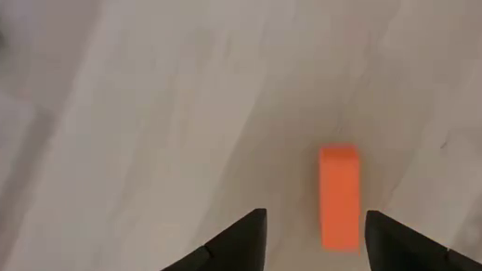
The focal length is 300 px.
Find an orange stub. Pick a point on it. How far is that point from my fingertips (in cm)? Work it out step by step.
Where the fingertips would meet: at (314, 222), depth ~ 11.0 cm
Orange stub: at (340, 194), depth ~ 16.5 cm
Forward = object depth - fingertip depth = 16.5 - 11.0 = 5.5 cm
Right of the fingertips ~ 1.9 cm
Down from the fingertips ~ -0.6 cm
Straight-line distance = sqrt(forward**2 + right**2 + down**2) = sqrt(5.5**2 + 1.9**2 + (-0.6)**2) = 5.8 cm
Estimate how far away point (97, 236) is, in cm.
17.5
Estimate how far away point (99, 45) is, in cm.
16.0
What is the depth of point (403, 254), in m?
0.077
